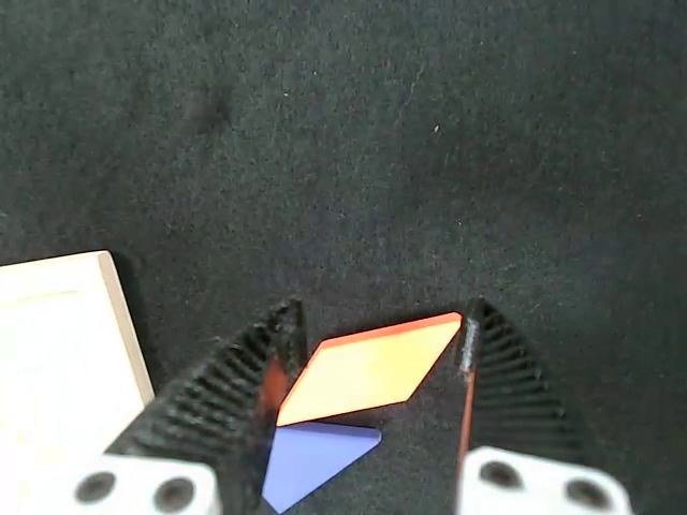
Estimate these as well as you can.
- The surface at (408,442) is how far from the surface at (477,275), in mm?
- 67 mm
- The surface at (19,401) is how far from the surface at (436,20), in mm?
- 193 mm
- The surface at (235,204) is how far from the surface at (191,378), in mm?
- 72 mm
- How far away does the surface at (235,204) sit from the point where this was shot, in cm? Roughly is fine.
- 16 cm
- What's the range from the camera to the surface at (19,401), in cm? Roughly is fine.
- 18 cm
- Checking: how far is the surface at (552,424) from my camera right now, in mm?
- 87 mm
